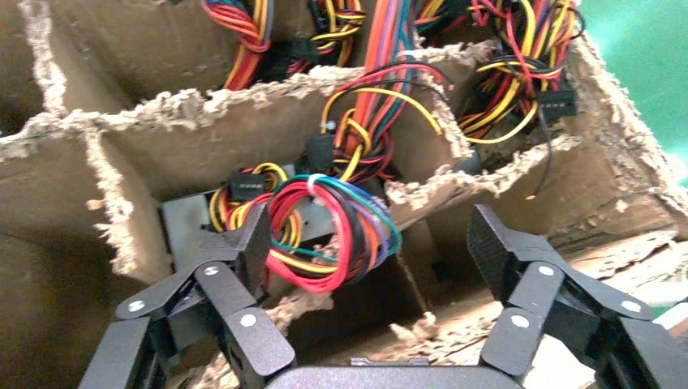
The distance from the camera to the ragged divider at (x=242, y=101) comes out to 19.1 centimeters.
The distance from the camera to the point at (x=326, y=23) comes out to 23.3 centimeters.
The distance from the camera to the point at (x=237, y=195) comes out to 24.6 centimeters.
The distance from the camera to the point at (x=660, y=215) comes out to 18.8 centimeters.
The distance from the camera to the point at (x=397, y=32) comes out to 19.1 centimeters.
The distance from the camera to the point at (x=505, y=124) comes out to 24.1 centimeters.
